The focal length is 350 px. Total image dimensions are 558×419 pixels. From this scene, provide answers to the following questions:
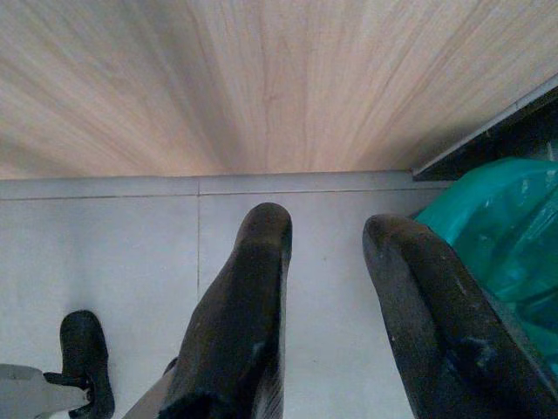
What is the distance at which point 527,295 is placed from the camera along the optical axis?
17.62 inches

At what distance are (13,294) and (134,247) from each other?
0.243 m

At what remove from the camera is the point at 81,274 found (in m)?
0.660

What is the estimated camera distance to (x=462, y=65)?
319mm

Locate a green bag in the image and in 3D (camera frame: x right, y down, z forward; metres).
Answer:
(498, 236), at (0.280, 0.041, 0.441)

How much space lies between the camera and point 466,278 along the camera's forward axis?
0.215ft

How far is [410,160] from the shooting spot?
2.005 ft

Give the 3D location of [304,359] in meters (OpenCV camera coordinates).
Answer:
(0.048, 0.293, 0.653)

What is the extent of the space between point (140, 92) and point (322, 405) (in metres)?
0.610

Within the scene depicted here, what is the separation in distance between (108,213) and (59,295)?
17.8 cm

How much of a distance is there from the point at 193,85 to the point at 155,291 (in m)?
0.450

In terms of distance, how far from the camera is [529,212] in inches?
16.30

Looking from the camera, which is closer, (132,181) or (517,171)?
(517,171)

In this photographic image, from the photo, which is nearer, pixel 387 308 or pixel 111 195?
pixel 387 308

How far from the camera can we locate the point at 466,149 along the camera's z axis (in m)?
0.520

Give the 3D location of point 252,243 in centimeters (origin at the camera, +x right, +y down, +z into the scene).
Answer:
(-0.6, 0.9, 7.7)

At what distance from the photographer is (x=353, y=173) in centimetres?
69.5

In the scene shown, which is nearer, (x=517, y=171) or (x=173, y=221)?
(x=517, y=171)
